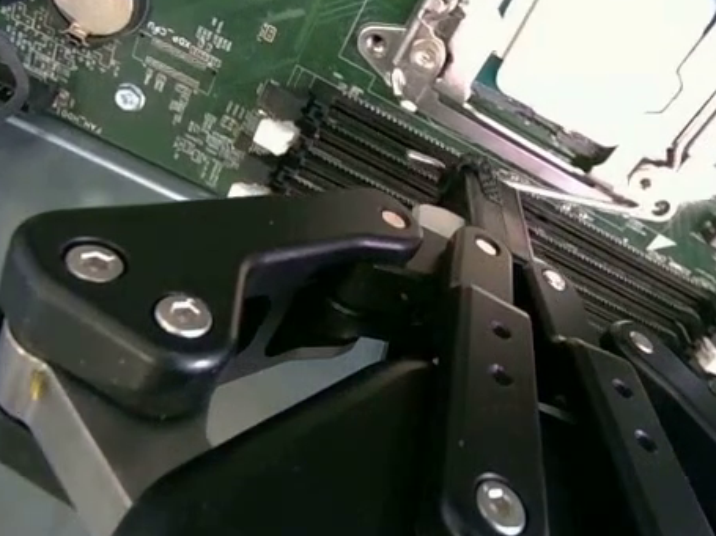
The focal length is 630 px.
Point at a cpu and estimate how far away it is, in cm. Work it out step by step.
Pixel: (608, 25)
Endpoints: (535, 1), (680, 84)
Size in the image = √((680 - 535)² + (84 - 1)²) = 167 px
Physical size ≈ 4.3 cm
Depth = focal length × physical size / size in the image = 630 × 4.3 / 167 = 16.2 cm
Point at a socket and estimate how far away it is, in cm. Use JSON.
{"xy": [466, 22], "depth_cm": 15.2}
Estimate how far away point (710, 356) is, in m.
0.192
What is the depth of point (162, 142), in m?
0.178
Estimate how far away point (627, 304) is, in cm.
20.2
